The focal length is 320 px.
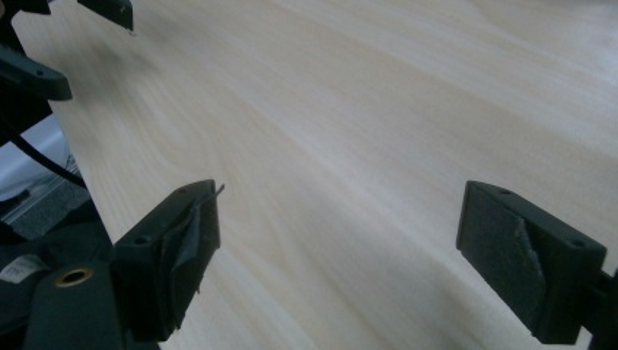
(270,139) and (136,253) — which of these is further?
(270,139)

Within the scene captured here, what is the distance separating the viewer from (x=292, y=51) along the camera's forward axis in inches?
8.53

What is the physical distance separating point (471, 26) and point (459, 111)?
6.5 cm

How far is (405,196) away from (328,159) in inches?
1.71

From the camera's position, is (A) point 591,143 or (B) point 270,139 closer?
(A) point 591,143

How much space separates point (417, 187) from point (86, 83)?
0.907 ft

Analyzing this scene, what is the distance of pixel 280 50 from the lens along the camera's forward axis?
22.1 cm

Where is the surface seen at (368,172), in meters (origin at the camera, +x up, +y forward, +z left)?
(0.001, 0.155, -0.029)

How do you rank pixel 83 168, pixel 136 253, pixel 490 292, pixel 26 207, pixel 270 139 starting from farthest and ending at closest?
pixel 26 207
pixel 83 168
pixel 270 139
pixel 490 292
pixel 136 253

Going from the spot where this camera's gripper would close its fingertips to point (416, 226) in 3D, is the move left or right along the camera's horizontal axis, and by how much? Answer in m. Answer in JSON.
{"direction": "right", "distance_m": 0.037}

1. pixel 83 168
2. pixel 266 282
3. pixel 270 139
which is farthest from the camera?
pixel 83 168

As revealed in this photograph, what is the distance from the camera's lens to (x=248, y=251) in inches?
5.92

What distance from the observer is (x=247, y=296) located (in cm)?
14.0

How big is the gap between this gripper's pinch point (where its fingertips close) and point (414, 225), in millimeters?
47

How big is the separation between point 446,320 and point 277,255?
0.07m

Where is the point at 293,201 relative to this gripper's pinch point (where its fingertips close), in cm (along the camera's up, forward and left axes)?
(-0.7, 4.5, 1.6)

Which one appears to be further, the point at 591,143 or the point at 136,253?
the point at 591,143

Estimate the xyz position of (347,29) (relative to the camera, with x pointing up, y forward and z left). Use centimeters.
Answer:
(9.8, 21.4, -2.7)

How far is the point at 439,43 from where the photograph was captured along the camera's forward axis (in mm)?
187

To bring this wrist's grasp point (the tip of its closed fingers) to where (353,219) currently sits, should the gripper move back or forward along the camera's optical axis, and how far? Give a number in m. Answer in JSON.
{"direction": "forward", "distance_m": 0.033}

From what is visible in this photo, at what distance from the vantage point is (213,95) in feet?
0.70

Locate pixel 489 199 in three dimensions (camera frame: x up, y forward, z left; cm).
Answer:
(-0.6, 8.4, -4.8)

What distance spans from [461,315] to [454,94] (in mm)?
109

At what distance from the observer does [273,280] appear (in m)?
0.14

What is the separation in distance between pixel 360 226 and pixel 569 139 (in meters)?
0.10

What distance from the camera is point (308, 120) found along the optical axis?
182 millimetres

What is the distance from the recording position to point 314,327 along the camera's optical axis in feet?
0.41
